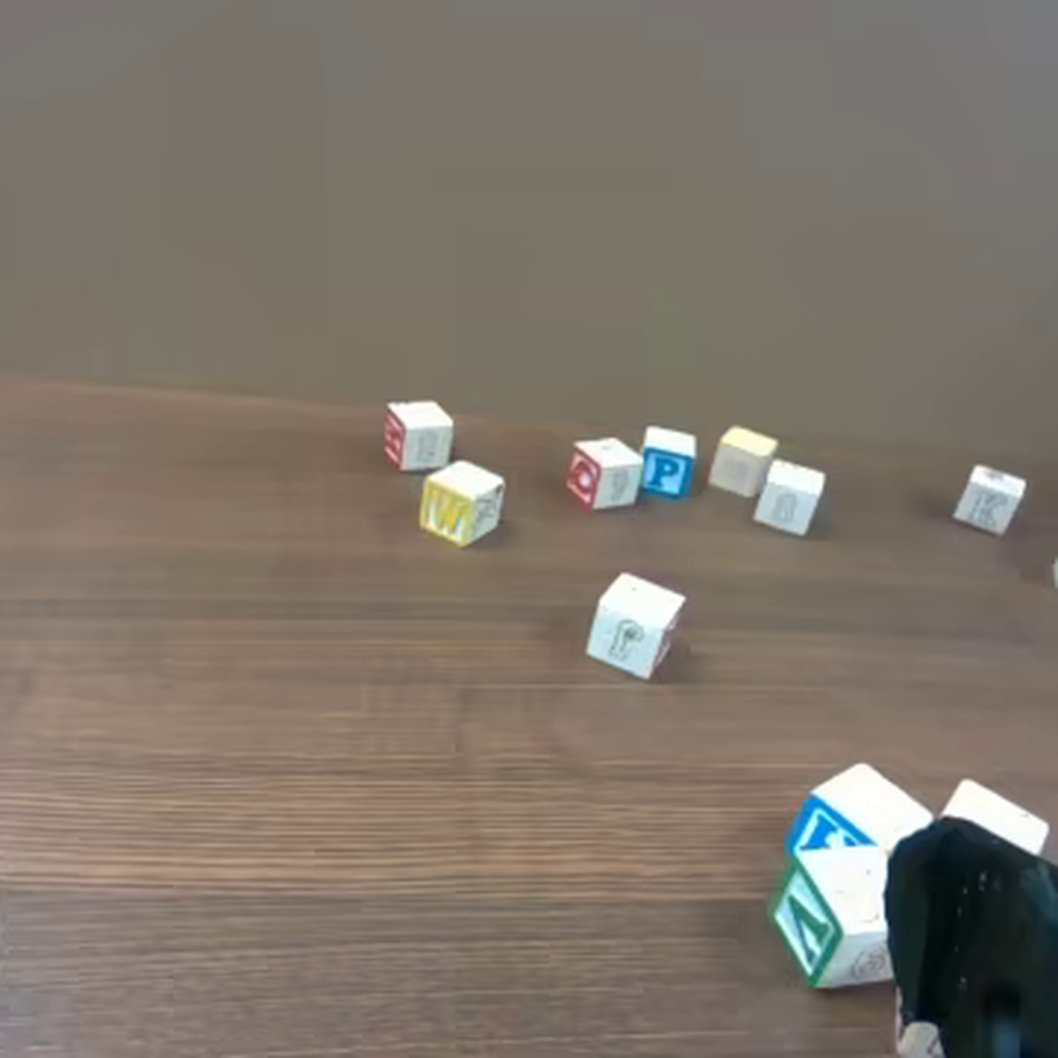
Comparing closeness to the camera, which of these claims is a mistake: the horse cube at [830, 906] is nearer or the bird cube at [465, 495] is nearer? the bird cube is nearer
From the camera's viewpoint, should the horse cube at [830, 906] be moved right or left to close the sideways gap to the bird cube at [465, 495]? left
If the aim is to nudge the bird cube at [465, 495] so it ends up further from the horse cube at [830, 906], should the gripper contact the bird cube at [465, 495] on its left or right side from the camera's perspective? right
With only the camera's flash lighting them and equally reflective surfaces, which should I tell someone will look dimmer, the bird cube at [465, 495] or the horse cube at [830, 906]? the bird cube
